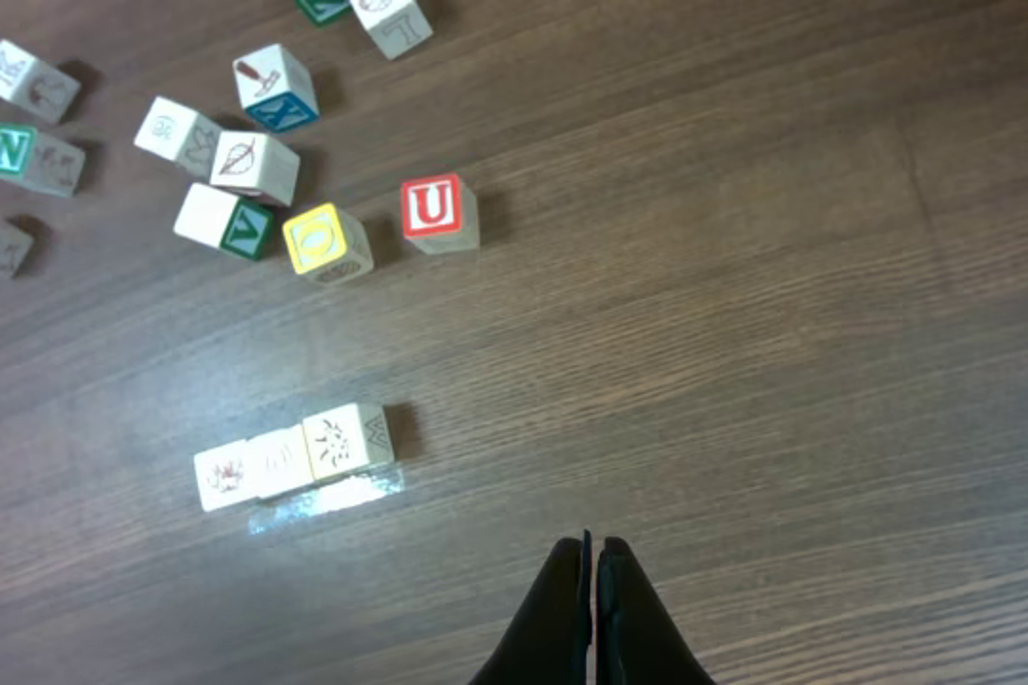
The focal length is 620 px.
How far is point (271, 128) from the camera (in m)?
0.35
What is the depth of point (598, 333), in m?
0.32
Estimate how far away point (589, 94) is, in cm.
33.6
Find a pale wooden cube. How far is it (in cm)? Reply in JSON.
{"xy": [176, 134], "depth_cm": 33.5}
